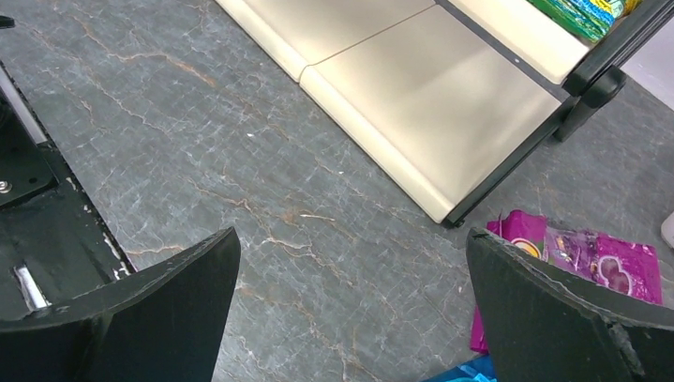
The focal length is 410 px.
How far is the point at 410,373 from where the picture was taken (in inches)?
13.55

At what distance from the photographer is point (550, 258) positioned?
0.36 m

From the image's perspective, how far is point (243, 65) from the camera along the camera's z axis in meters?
0.49

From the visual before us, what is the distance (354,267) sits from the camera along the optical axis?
0.38m

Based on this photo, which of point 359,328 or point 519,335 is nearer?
point 519,335

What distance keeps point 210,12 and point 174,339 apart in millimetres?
513

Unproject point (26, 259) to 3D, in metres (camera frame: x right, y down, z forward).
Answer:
(-0.255, 0.056, 0.343)

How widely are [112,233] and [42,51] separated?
9.53 inches

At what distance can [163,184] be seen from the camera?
1.304 ft

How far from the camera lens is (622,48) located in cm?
22.0

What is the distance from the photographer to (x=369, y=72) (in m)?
0.48

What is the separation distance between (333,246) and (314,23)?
28.5cm

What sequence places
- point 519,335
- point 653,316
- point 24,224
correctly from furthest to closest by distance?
point 24,224 > point 519,335 > point 653,316

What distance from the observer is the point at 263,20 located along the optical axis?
0.49 m

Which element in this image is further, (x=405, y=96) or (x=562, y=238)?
(x=405, y=96)

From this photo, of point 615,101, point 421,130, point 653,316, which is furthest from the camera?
point 615,101

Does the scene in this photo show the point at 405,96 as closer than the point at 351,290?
No

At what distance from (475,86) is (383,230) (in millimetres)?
227

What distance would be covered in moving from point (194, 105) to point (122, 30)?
0.14 metres

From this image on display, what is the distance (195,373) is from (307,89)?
1.294 feet

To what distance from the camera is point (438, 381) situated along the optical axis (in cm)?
30.9

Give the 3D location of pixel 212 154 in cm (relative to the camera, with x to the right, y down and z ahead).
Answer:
(-12.7, -3.7, 42.2)

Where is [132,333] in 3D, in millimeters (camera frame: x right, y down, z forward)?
(-40, 28, 81)
